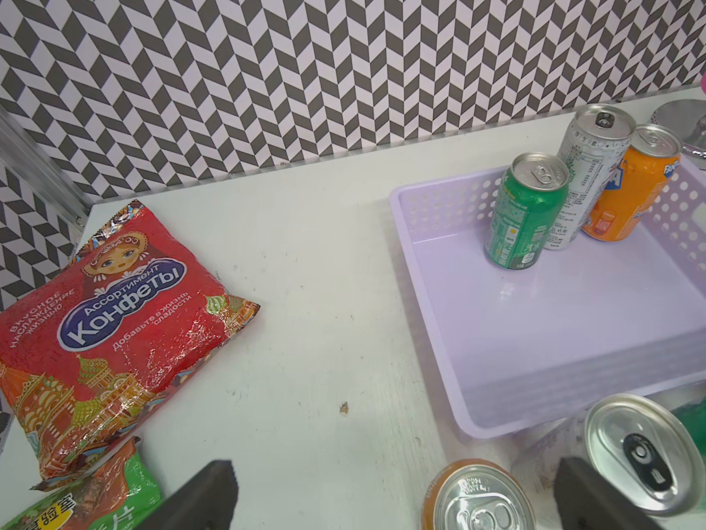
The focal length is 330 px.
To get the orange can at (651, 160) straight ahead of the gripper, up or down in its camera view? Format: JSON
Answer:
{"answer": "up"}
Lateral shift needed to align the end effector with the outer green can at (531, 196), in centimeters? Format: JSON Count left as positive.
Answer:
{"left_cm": -14.5}
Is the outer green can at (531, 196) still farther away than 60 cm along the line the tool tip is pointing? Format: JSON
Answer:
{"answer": false}
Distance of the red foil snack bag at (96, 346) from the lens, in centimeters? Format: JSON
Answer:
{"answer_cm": 33.7}
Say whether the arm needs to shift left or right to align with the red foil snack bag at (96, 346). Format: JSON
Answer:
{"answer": "left"}
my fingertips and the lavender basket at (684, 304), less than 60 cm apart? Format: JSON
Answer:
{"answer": true}
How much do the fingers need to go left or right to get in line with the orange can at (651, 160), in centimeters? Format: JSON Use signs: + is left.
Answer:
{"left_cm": -27.3}
